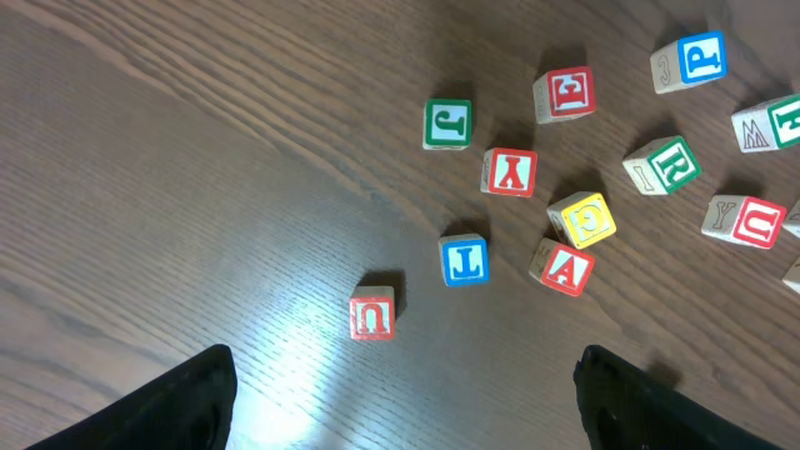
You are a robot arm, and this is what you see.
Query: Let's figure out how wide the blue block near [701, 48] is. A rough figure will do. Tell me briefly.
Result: 3 cm or so.
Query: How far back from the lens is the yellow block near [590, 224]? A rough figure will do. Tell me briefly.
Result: 27 cm, roughly.
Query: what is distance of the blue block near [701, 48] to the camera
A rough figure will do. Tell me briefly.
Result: 26 cm from the camera.
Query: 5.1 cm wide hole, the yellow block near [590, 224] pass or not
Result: yes
